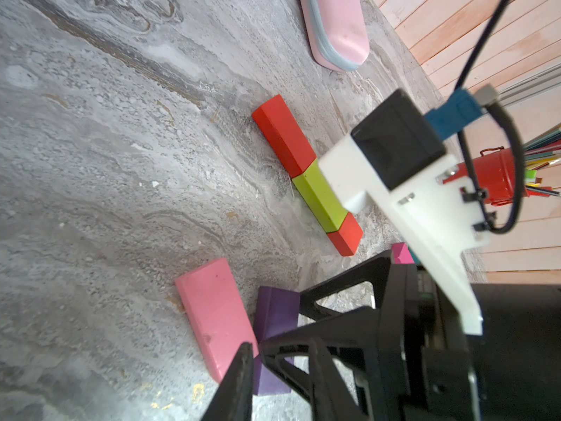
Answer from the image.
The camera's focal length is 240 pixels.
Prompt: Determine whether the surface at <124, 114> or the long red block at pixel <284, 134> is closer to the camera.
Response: surface at <124, 114>

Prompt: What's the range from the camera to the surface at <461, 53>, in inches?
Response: 21.9

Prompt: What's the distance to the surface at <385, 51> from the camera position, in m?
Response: 0.414

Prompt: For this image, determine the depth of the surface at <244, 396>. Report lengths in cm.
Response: 7.1

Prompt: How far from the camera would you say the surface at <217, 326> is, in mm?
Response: 131

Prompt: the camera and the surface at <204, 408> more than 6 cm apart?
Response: yep

